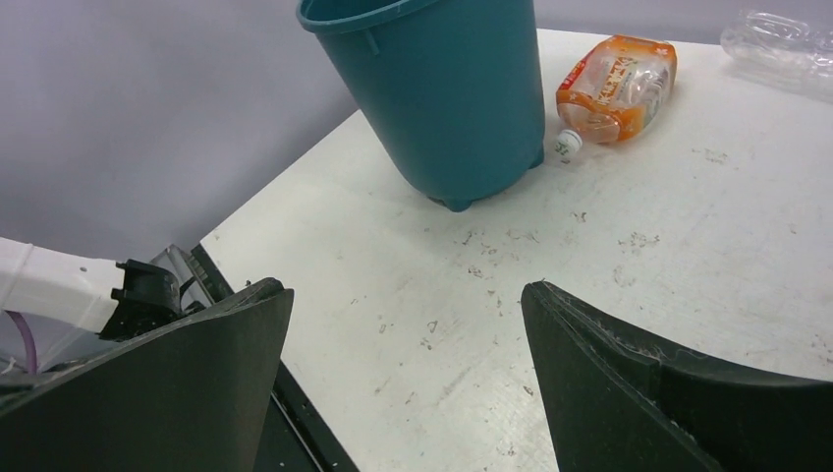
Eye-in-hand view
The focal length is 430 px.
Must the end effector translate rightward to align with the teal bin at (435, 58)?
yep
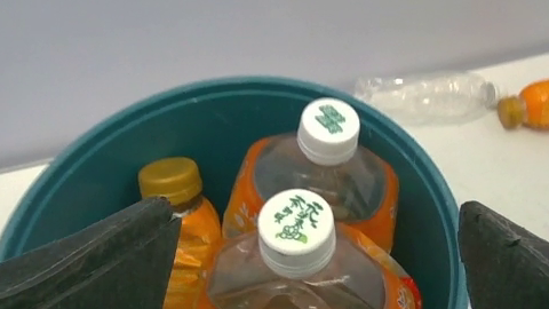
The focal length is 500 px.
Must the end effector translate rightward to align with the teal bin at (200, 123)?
nope
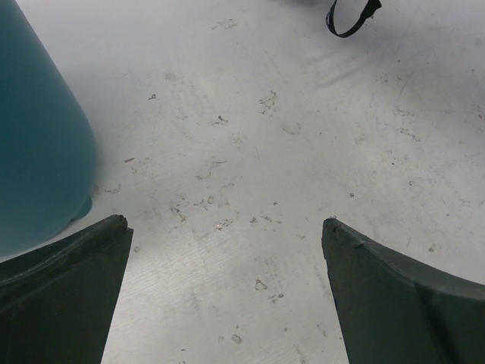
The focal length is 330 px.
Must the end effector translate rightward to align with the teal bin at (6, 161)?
nope
